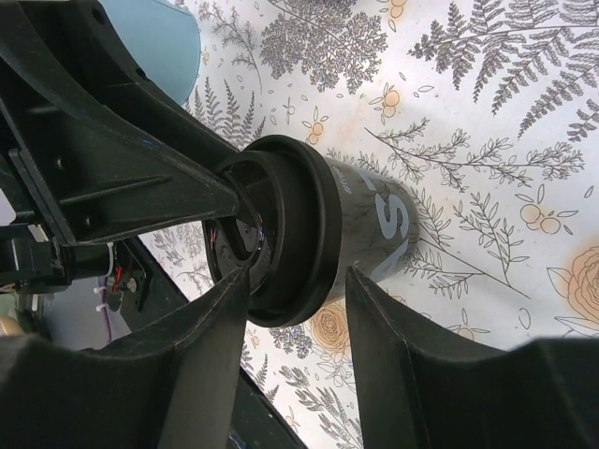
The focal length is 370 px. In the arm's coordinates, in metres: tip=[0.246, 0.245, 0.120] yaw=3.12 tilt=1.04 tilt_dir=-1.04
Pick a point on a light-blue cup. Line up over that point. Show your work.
Light-blue cup: pixel (159, 32)
Where the gripper would land: (296, 275)
Offset right in the picture ≈ -0.226 m
Offset up in the picture ≈ 0.191 m
Picture right, in the arm's axes = (cos(yaw), sin(yaw)) = (cos(3.12), sin(3.12)) = (-1.000, 0.022)
Picture up, in the arm's axes = (-sin(yaw), cos(yaw)) = (-0.022, -1.000)
Move = offset right × picture right + offset up × picture up = -0.226 × (-1.000, 0.022) + 0.191 × (-0.022, -1.000) = (0.222, -0.196) m
Target = tip + move = (0.246, 0.245) + (0.222, -0.196) = (0.468, 0.049) m
Distance to move = √(0.222² + (-0.196)²) = 0.296 m
Lined up before moving (within 0.02 m)? 0.296 ≥ 0.02, so no
